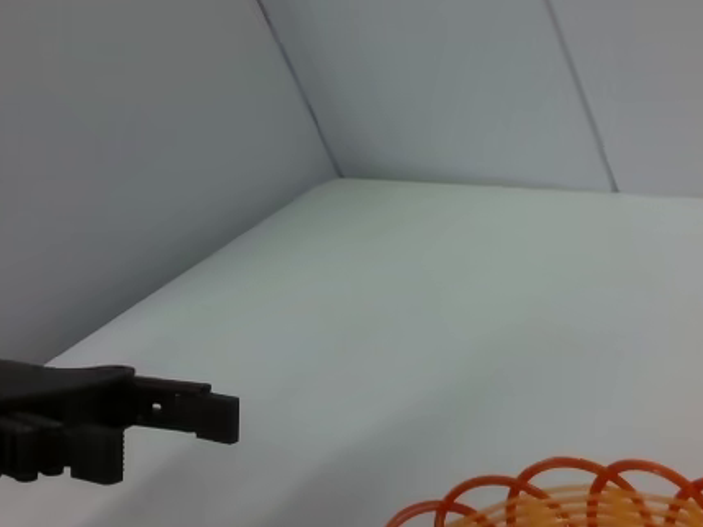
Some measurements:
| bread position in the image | no bread in this image |
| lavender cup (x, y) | lavender cup not visible |
